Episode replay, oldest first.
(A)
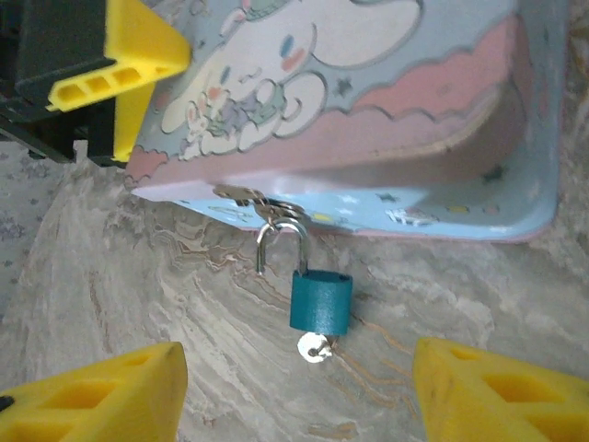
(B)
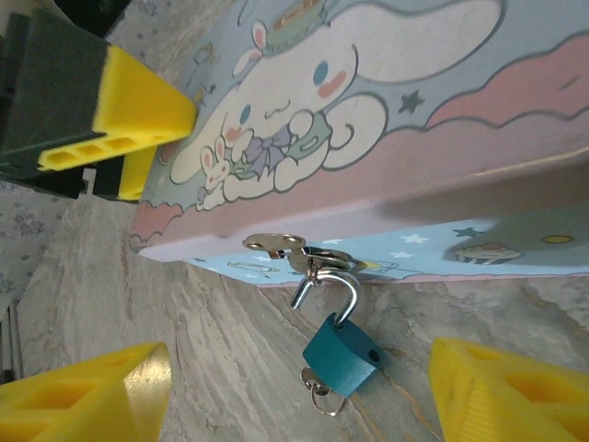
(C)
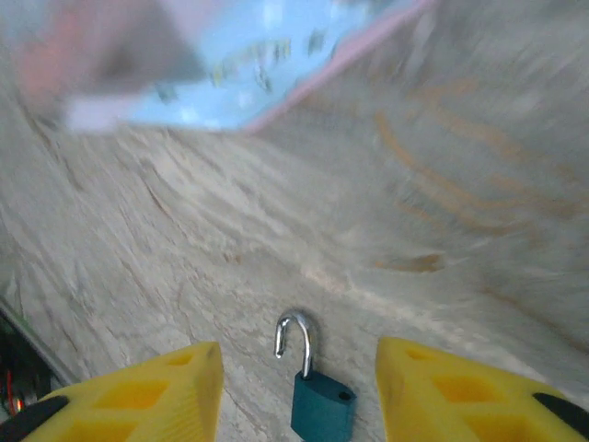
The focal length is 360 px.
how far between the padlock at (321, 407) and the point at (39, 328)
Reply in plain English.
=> They're about 32.1 centimeters apart.
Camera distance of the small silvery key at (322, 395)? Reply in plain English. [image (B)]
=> Roughly 15.0 centimeters from the viewpoint.
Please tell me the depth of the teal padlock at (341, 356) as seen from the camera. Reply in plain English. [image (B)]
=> Somewhere near 12.3 centimeters.
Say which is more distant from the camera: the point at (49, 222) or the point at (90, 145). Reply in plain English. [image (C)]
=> It would be the point at (49, 222).
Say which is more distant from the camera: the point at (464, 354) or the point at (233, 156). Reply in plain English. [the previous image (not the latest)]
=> Farther: the point at (233, 156)
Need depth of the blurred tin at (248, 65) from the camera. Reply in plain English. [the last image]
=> I'd estimate 9.5 centimeters.
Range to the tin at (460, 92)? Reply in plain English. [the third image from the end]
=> 7.0 centimeters from the camera.
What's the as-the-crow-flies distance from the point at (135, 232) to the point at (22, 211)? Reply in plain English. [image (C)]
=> Close to 18.3 centimeters.
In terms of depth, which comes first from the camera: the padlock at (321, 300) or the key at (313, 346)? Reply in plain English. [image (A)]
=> The padlock is the nearer one.
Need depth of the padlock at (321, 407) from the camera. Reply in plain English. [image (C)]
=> Looks like 13.5 centimeters.
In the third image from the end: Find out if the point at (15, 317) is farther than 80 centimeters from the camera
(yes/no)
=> No
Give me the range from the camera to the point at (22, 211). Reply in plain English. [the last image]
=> 31.5 centimeters, roughly.
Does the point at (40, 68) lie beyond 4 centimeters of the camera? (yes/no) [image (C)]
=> Yes
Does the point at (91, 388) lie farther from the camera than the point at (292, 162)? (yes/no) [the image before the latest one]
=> No
